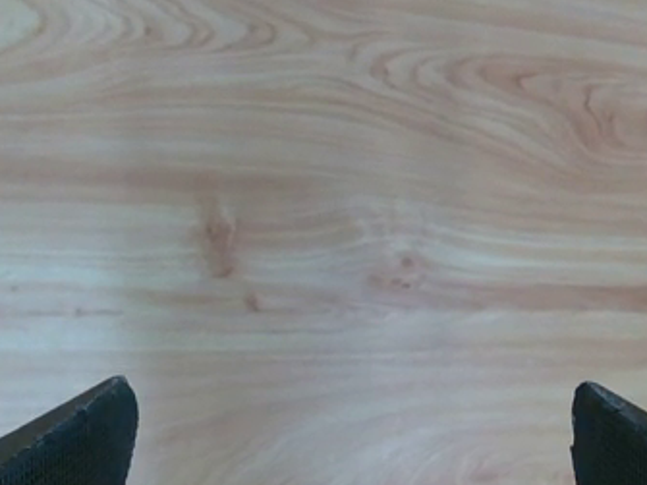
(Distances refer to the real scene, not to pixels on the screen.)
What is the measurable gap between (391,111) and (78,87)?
0.468 ft

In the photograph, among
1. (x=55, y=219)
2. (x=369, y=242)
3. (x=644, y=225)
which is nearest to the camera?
(x=55, y=219)

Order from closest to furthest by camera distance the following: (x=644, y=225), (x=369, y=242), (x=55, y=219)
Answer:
(x=55, y=219), (x=369, y=242), (x=644, y=225)

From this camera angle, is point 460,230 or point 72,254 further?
point 460,230

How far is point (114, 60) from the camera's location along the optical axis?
342 millimetres

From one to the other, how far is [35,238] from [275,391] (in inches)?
4.95

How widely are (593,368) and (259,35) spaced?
0.781 feet

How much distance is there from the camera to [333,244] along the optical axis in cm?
36.0

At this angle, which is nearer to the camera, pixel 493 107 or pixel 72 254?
pixel 72 254

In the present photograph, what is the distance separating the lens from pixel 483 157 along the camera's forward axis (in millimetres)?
378

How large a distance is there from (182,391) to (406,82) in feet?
0.594

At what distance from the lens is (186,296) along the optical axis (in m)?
0.345

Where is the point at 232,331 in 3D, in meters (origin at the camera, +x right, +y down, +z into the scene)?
(-0.042, 0.041, 0.348)

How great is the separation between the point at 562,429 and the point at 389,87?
197 millimetres

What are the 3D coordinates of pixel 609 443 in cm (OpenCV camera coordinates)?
(4.8, 3.4, 12.2)

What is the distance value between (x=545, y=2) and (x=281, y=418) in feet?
0.812

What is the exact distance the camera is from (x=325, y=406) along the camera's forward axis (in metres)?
0.357

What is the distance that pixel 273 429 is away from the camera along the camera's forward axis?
0.351 m

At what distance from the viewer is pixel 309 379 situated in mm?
356

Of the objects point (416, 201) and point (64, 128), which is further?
point (416, 201)

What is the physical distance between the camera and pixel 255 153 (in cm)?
35.4

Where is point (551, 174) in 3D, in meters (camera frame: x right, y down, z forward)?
(0.117, -0.035, 0.387)

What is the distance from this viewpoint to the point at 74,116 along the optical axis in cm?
33.7
